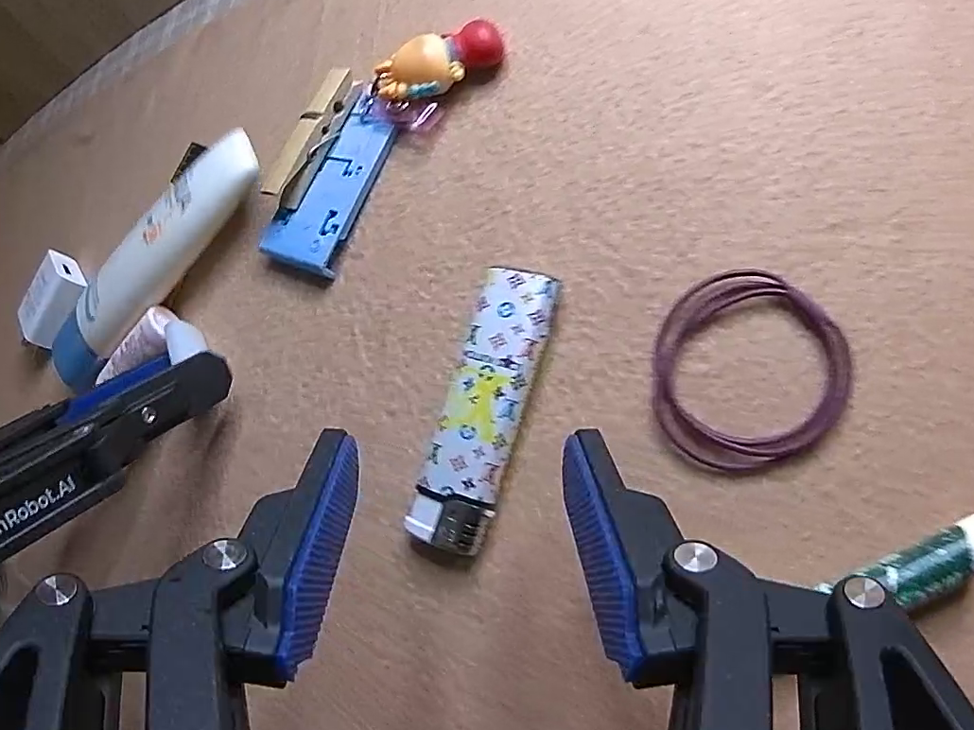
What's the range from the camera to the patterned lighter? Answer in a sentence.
The camera sees the patterned lighter at a depth of 153 millimetres.
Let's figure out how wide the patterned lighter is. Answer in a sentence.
The true width of the patterned lighter is 22 millimetres.
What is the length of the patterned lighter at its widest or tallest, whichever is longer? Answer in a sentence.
The object referred to as the patterned lighter is roughly 82 millimetres long.
